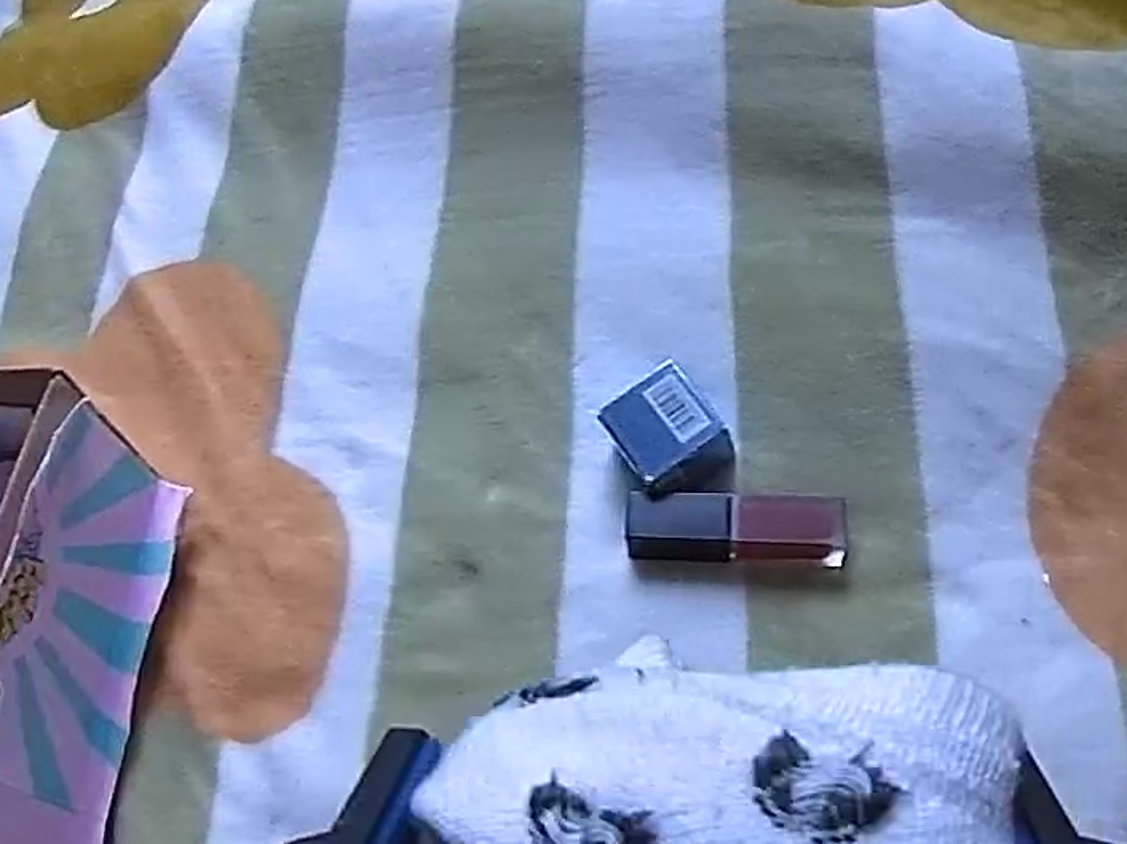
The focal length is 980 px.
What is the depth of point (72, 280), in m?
0.454
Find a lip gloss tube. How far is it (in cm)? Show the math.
Location: (663, 527)
Opposite edges: (627, 523), (847, 533)
Apparent span = √((847 − 627)² + (533 − 523)²) = 220 px
Physical span ≈ 8.2 cm
Depth = focal length × physical span / apparent span = 980 × 8.2 / 220 = 36.5 cm
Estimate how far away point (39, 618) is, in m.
0.303
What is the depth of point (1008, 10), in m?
0.431
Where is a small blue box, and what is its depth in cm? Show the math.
Location: (663, 426)
Opposite edges: (631, 387), (700, 477)
Apparent span = √((700 − 631)² + (477 − 387)²) = 113 px
Physical span ≈ 4.4 cm
Depth = focal length × physical span / apparent span = 980 × 4.4 / 113 = 38.2 cm
